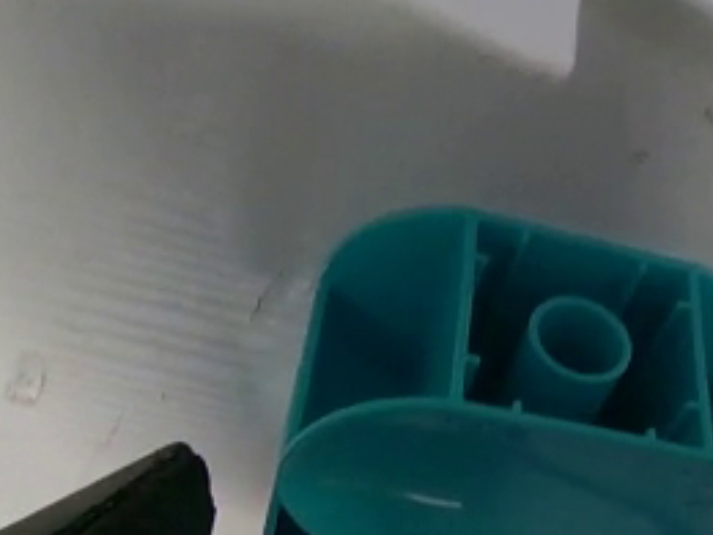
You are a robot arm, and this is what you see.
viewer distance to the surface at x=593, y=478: 12 centimeters.
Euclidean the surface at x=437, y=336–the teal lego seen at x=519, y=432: 2 centimeters.
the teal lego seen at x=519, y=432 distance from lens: 12 centimeters.
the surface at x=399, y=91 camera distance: 12 centimeters.
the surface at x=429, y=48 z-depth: 12 centimeters.
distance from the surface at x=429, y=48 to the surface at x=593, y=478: 5 centimeters.
